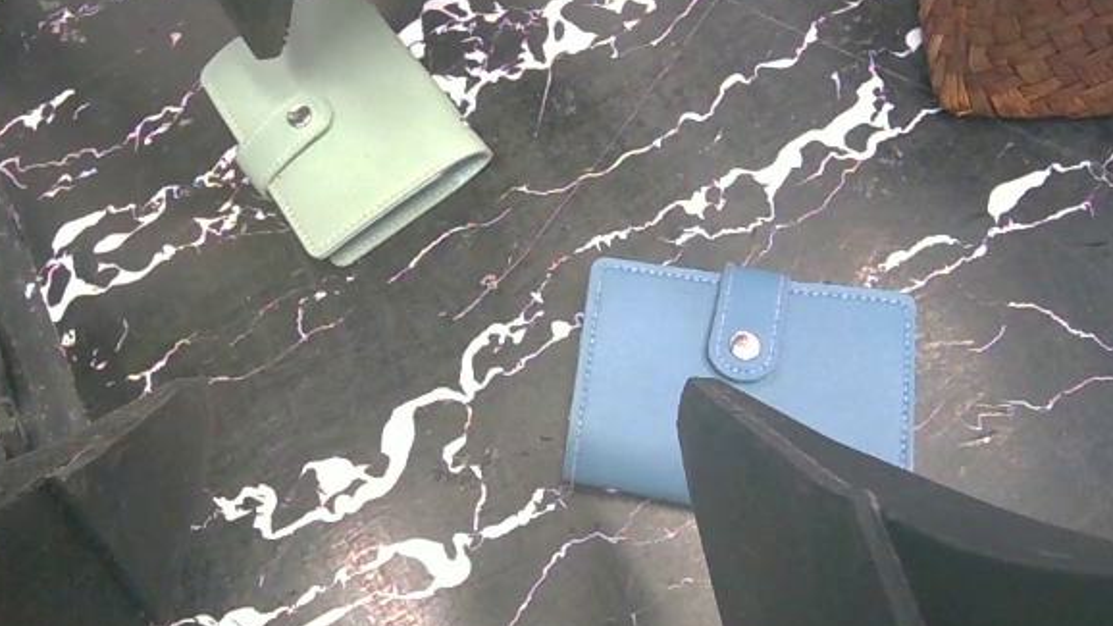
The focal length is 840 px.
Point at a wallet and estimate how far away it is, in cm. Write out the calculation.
Pixel: (811, 343)
Edges: (576, 377), (914, 397)
Size in pixels = sqrt((914 - 576)**2 + (397 - 377)**2) = 339 px
Physical size ~ 10.3 cm
Depth = focal length * physical size / size in pixels = 840 * 10.3 / 339 = 25.5 cm
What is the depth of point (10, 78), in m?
0.384
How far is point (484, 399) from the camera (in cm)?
30.1
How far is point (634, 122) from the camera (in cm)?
32.5
